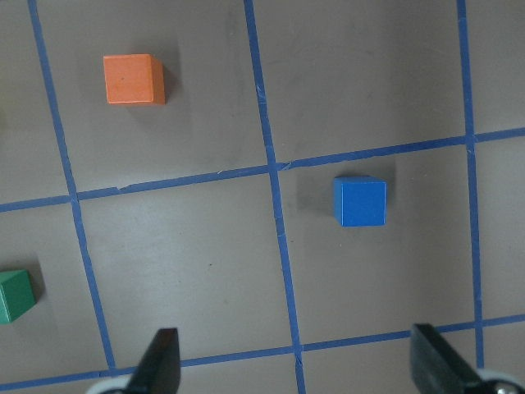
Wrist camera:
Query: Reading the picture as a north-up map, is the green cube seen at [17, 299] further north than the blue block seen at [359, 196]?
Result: no
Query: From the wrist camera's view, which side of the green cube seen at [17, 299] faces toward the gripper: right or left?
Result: right
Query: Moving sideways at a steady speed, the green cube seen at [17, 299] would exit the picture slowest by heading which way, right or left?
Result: right
